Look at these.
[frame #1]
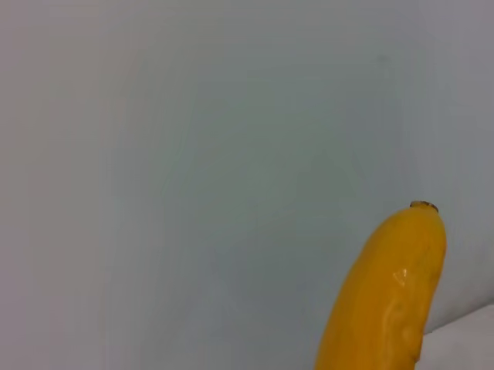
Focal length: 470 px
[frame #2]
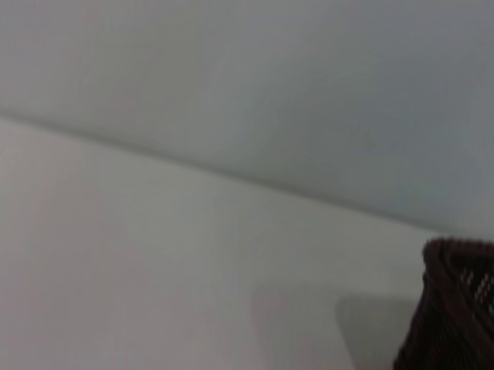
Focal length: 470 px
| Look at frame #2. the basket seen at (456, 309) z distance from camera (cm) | 27.4 |
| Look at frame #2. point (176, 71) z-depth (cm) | 46.0 |
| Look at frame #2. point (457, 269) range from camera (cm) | 32.6 |
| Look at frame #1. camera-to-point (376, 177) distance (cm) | 41.9 |
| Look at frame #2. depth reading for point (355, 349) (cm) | 36.0 |
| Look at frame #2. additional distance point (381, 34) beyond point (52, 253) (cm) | 11.2 |
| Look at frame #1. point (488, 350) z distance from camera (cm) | 49.1 |
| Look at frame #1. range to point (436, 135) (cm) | 43.5 |
